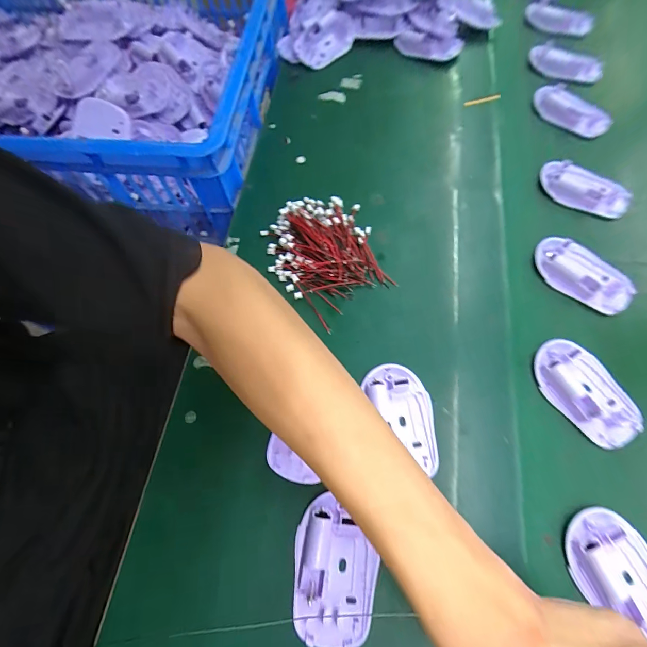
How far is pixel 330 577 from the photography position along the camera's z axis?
253 millimetres

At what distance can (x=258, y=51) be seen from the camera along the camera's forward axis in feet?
1.58

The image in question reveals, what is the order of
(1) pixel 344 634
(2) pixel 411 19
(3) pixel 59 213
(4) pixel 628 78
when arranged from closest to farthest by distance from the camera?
(3) pixel 59 213 < (1) pixel 344 634 < (2) pixel 411 19 < (4) pixel 628 78

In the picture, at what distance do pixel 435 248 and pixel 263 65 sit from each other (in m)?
0.40

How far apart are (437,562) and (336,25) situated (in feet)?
2.07

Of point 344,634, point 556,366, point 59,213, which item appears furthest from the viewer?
point 556,366

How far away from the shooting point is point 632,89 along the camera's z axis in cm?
136.6

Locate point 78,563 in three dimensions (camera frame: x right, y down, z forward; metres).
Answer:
(-0.228, 0.225, 0.331)

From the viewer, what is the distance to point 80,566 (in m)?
0.33

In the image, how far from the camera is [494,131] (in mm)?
431

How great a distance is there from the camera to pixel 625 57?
128.9 cm

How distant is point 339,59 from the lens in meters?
0.51

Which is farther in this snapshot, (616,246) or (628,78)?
(628,78)

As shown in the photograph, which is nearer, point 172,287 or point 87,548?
point 172,287

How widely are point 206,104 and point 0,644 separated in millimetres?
601

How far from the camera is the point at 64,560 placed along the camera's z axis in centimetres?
32.6

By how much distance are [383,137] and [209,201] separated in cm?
23.3

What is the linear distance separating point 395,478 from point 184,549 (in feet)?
0.63

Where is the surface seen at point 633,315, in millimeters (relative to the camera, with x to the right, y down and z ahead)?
(303, -7, 327)

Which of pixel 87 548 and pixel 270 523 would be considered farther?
pixel 87 548

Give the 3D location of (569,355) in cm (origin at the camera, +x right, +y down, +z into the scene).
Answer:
(22.0, 2.9, 30.0)

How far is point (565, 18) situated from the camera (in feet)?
1.60

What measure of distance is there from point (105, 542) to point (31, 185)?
33.1 centimetres
